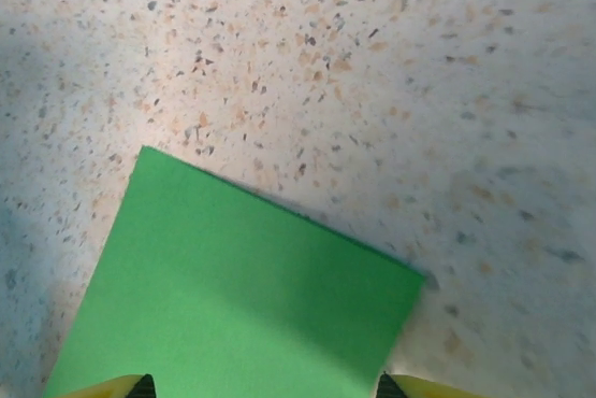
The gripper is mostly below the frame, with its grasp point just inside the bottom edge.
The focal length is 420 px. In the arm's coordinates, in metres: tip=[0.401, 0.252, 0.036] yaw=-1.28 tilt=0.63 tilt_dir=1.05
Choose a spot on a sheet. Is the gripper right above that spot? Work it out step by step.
Sheet: at (236, 332)
Going straight down, the gripper lands at: (309, 362)
Gap right in the image: about -0.023 m
Gap up in the image: about 0.006 m
Image right, in the arm's axes = (cos(yaw), sin(yaw)) = (cos(-1.28), sin(-1.28)) = (0.287, -0.958)
Image up, in the arm's axes = (-sin(yaw), cos(yaw)) = (0.958, 0.287)
Move = gap right * image right + gap up * image up = -0.023 * (0.287, -0.958) + 0.006 * (0.958, 0.287) = (-0.001, 0.024) m
New position = tip + move = (0.401, 0.252) + (-0.001, 0.024) = (0.400, 0.276) m
Distance to move = sqrt((-0.001)^2 + 0.024^2) = 0.024 m
Lined up (within 0.02 m)? 0.024 >= 0.02, so no
